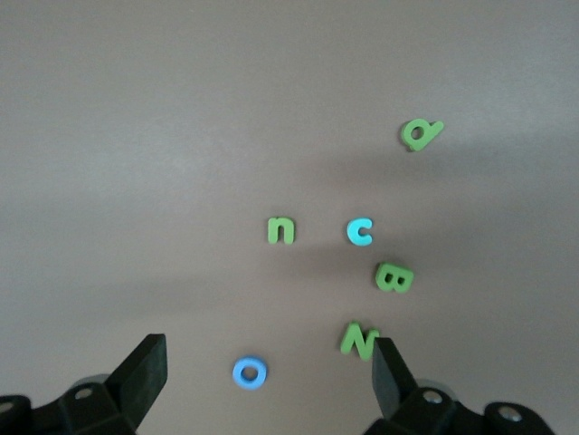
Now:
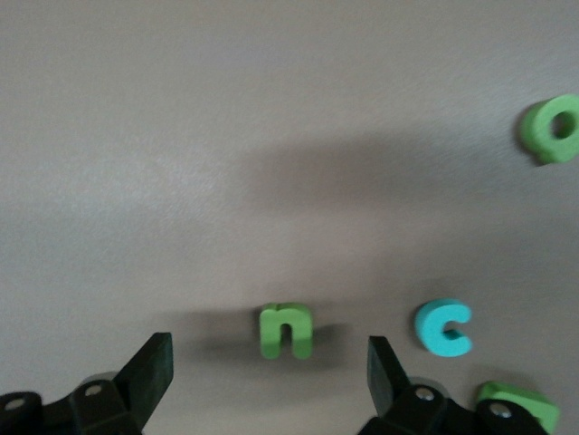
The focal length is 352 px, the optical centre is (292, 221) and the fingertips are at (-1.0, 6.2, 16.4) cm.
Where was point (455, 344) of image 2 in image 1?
[364, 239]
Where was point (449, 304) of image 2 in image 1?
[362, 218]
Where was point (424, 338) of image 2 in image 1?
[349, 234]
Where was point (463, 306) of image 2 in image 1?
[369, 220]
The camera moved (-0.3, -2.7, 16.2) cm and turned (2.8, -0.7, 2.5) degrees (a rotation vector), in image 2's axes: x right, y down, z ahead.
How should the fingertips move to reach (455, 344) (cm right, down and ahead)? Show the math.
Same point in image 1: (364, 239)
Lens distortion: small
With the camera's turn undone = (364, 239) rotated by (-2.8, 0.7, -2.5) degrees = (370, 253)
Shift in y = 253 - 344 = -91 px
Pixels from centre = 253 - 221 = 32 px
Depth = (focal length × move down - pixels from centre × move ahead) / shift = (352 × (-2.7) - 32 × 16.2) / (-91) = (-950.4 - 518.4) / (-91) = -1468.8 / (-91) = 16.1 cm
Right of the camera = (x - centre x) × depth / focal length = (455 - 292) × 16.1 / 352 = 7.5 cm
Down from the camera = (y - centre y) × depth / focal length = (344 - 221) × 16.1 / 352 = 5.6 cm
From the fingertips = (right, down, depth) - fingertips = (7.5, 5.6, 16.1) - (-1.0, 6.2, 16.4) = (8.5, -0.6, -0.3) cm
If I closed now, would that point be between the fingertips? no
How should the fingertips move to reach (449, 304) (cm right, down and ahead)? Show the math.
Same point in image 1: (362, 218)
Lens distortion: small
With the camera's turn undone = (362, 218) rotated by (-2.8, 0.7, -2.5) degrees = (367, 232)
Shift in x = 367 - 449 = -82 px
Pixels from centre = 367 - 292 = 75 px
Depth = (focal length × move right - pixels from centre × move ahead) / shift = (352 × (-0.3) - 75 × 16.2) / (-82) = (-105.6 - 1215) / (-82) = -1320.6 / (-82) = 16.1 cm
Right of the camera = (x - centre x) × depth / focal length = (449 - 292) × 16.1 / 352 = 7.2 cm
Down from the camera = (y - centre y) × depth / focal length = (304 - 221) × 16.1 / 352 = 3.8 cm
From the fingertips = (right, down, depth) - fingertips = (7.2, 3.8, 16.1) - (-1.0, 6.2, 16.4) = (8.2, -2.4, -0.3) cm
If I closed now, would that point be between the fingertips? no
